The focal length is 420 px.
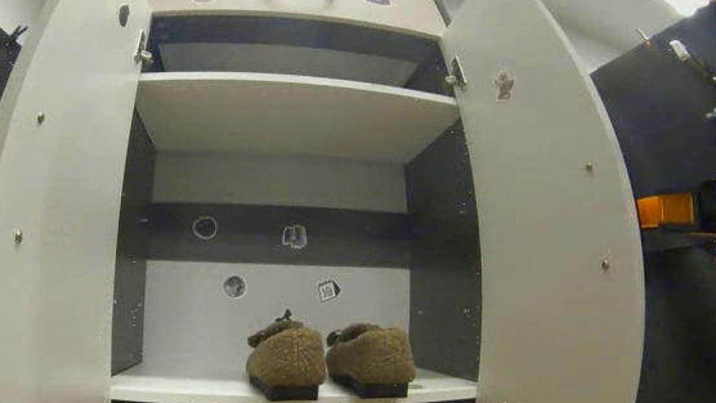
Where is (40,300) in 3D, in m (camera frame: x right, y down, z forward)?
(-0.217, 0.070, 0.214)

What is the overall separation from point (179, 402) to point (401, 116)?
0.558 m

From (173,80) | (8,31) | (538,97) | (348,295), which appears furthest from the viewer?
(8,31)

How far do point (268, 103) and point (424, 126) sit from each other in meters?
0.255

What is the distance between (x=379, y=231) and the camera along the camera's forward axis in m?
0.812

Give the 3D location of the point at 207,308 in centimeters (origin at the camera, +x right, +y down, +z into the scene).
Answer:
(-26.5, 21.5, 67.4)

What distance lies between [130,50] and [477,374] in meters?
0.650

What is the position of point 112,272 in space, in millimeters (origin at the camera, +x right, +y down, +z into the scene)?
(-269, 82, 389)

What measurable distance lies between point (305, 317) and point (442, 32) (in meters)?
0.632

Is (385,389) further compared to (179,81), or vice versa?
(179,81)

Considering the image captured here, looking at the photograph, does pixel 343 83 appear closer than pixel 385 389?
No

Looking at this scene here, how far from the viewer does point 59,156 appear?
0.258 m

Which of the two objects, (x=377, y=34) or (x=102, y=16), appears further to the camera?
(x=377, y=34)

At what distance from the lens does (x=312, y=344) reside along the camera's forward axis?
39.4 centimetres

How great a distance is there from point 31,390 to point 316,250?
0.602 meters

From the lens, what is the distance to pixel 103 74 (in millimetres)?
354

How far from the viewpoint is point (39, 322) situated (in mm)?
206

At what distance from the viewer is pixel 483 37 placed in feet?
1.658

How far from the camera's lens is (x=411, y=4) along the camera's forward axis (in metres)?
0.673

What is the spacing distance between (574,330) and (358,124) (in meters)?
0.482

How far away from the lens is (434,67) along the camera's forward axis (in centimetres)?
67.5

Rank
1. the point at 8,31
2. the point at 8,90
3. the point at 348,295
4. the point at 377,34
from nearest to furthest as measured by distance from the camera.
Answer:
the point at 8,90 < the point at 377,34 < the point at 348,295 < the point at 8,31

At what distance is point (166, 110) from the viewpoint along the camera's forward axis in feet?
1.915
